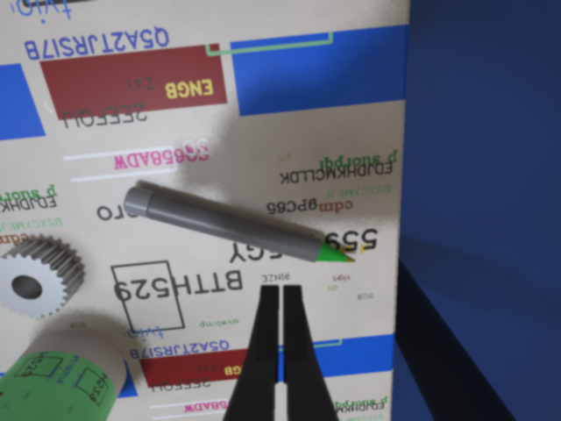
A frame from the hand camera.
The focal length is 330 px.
<question>Given the marker near (229, 226) and the point at (114, 287), return the one farther from the camera.</question>
<answer>My answer is the point at (114, 287).</answer>
<question>Kindly provide the distance between the marker near (229, 226) and the gear near (44, 268).</question>
<answer>Approximately 8.6 cm.</answer>
<question>Please identify which of the point at (351, 296) and the gear near (44, 268) is nearest the camera.</question>
<answer>The gear near (44, 268) is nearer.</answer>
<question>distance from camera to the point at (432, 151)?</question>
<answer>It's roughly 81.6 cm from the lens.</answer>
<question>Can you measure the point at (235, 76) to the point at (38, 146)?</question>
<answer>The distance is about 9.2 cm.</answer>
<question>How far apart are the point at (351, 296) and the point at (114, 287) in real space, point to point?</question>
<answer>My estimate is 12.5 cm.</answer>
